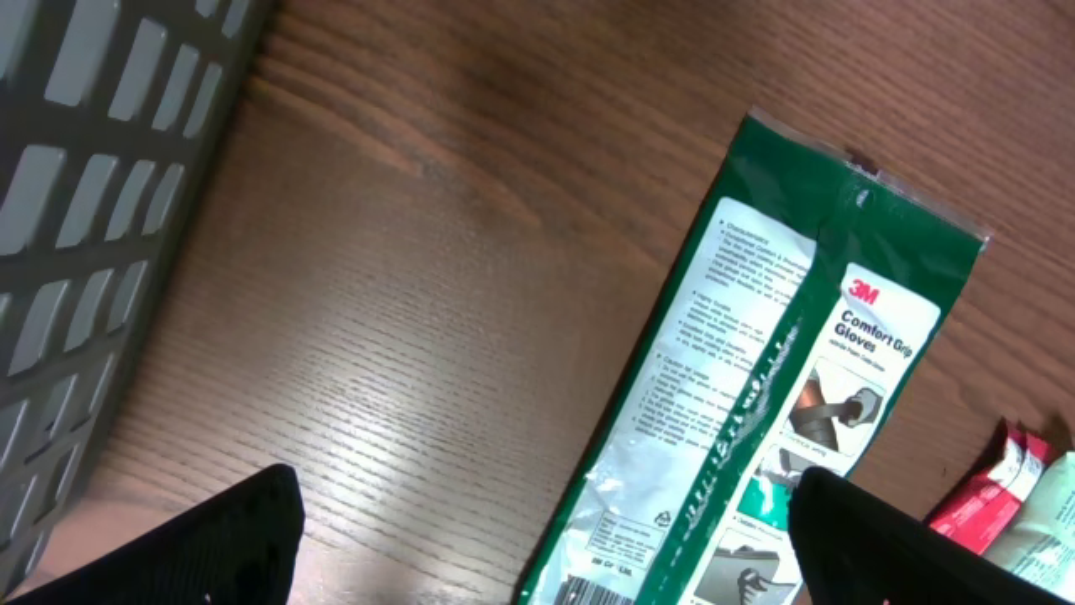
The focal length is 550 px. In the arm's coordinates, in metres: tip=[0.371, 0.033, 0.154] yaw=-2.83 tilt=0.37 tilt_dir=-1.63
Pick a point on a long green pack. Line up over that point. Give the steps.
Long green pack: pixel (818, 276)
Where the gripper would land: (491, 338)
Offset right in the picture ≈ 0.151 m
Offset up in the picture ≈ 0.029 m
Picture right, in the arm's axes = (cos(yaw), sin(yaw)) = (cos(-2.83), sin(-2.83)) = (-0.952, -0.307)
Picture up, in the arm's axes = (-sin(yaw), cos(yaw)) = (0.307, -0.952)
Move = offset right × picture right + offset up × picture up = 0.151 × (-0.952, -0.307) + 0.029 × (0.307, -0.952) = (-0.135, -0.074) m
Target = tip + move = (0.371, 0.033) + (-0.135, -0.074) = (0.236, -0.041) m
Length of the move = √((-0.135)² + (-0.074)²) = 0.154 m
Lined up before moving (within 0.02 m)? 0.154 ≥ 0.02, so no
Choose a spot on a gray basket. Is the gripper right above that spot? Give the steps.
Gray basket: pixel (121, 68)
Where the gripper would land: (491, 338)
Offset right in the picture ≈ -0.097 m
Offset up in the picture ≈ 0.087 m
Picture right, in the arm's axes = (cos(yaw), sin(yaw)) = (cos(-2.83), sin(-2.83)) = (-0.952, -0.307)
Picture up, in the arm's axes = (-sin(yaw), cos(yaw)) = (0.307, -0.952)
Move = offset right × picture right + offset up × picture up = -0.097 × (-0.952, -0.307) + 0.087 × (0.307, -0.952) = (0.119, -0.053) m
Target = tip + move = (0.371, 0.033) + (0.119, -0.053) = (0.490, -0.020) m
Length of the move = √(0.119² + (-0.053)²) = 0.130 m
Lined up (within 0.02 m)? 0.130 ≥ 0.02, so no
